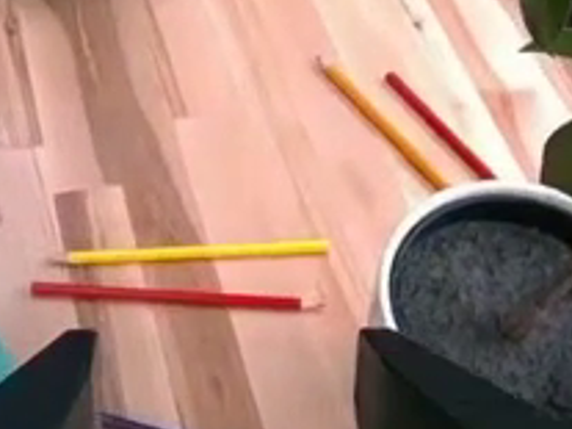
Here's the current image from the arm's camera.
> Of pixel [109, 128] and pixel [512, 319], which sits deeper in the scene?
Pixel [109, 128] lies farther out.
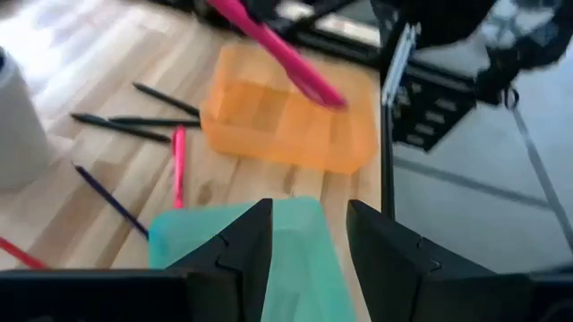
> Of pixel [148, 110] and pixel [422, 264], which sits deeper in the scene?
Pixel [148, 110] lies farther out.
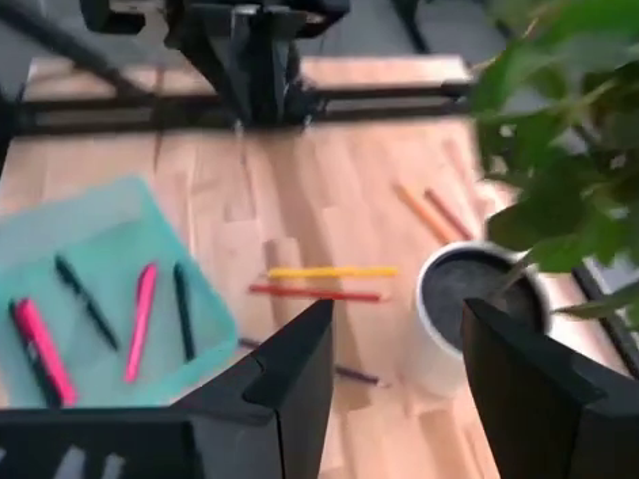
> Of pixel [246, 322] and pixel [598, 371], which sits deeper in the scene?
Pixel [246, 322] lies farther out.
